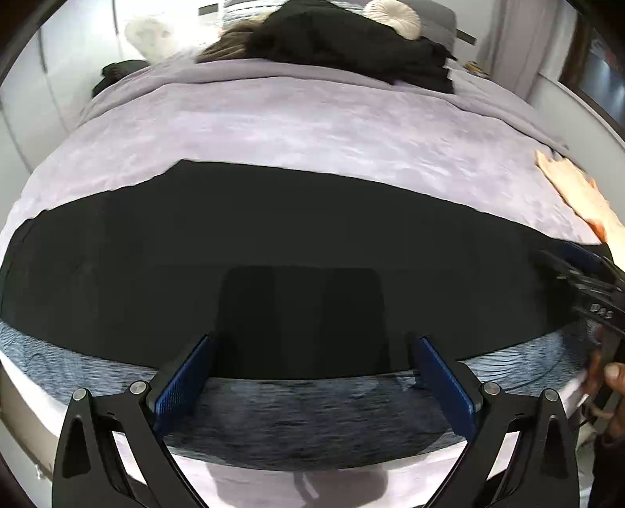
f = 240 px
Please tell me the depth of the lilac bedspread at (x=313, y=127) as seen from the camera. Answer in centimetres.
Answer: Around 25.4 centimetres.
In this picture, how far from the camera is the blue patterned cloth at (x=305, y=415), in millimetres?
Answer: Around 108 millimetres.
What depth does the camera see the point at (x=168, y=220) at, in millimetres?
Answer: Around 160 millimetres.
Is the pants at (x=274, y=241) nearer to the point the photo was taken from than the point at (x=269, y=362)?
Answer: No.
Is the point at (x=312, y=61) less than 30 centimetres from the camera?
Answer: No.
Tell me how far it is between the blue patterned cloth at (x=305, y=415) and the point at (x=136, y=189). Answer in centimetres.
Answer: Around 22.6 centimetres.
